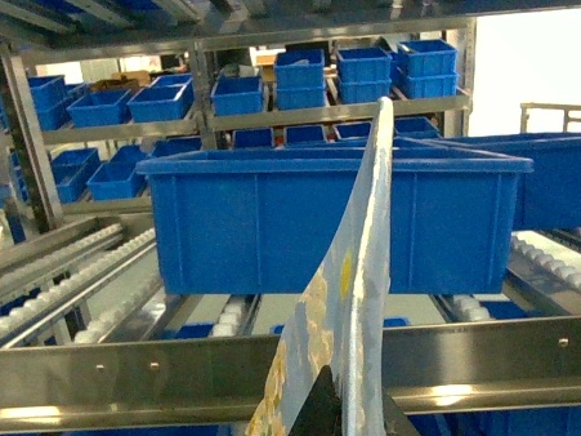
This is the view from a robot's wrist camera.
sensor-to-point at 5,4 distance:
992 mm
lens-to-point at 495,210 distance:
628 mm
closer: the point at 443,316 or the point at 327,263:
The point at 327,263
